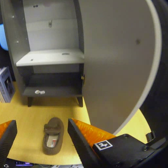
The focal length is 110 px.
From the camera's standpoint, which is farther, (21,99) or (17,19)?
(21,99)

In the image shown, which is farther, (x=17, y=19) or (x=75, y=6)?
(x=75, y=6)

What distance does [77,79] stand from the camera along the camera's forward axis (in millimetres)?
678

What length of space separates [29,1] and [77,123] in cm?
77.4

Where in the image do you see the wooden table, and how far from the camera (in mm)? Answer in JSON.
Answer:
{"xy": [26, 118], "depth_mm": 501}

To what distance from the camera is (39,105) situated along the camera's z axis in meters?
0.599

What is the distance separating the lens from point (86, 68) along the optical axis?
0.435m

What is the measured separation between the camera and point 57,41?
634 mm

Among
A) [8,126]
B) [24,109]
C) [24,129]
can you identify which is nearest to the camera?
[8,126]

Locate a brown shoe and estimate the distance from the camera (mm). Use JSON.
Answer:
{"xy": [54, 135], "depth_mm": 389}

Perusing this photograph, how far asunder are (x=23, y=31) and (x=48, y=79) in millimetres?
387

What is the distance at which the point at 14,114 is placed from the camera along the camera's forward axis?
1.661 ft

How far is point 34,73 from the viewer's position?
723 mm

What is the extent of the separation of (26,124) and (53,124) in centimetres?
17.0

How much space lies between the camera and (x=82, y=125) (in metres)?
0.126

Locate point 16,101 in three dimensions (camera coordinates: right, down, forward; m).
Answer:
(-0.433, 0.141, 0.598)

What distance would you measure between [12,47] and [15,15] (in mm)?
216

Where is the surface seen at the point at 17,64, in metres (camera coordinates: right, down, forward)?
(-0.297, -0.102, 0.407)

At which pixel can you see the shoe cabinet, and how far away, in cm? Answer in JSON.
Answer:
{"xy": [46, 43], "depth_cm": 62.6}

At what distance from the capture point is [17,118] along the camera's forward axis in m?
0.485
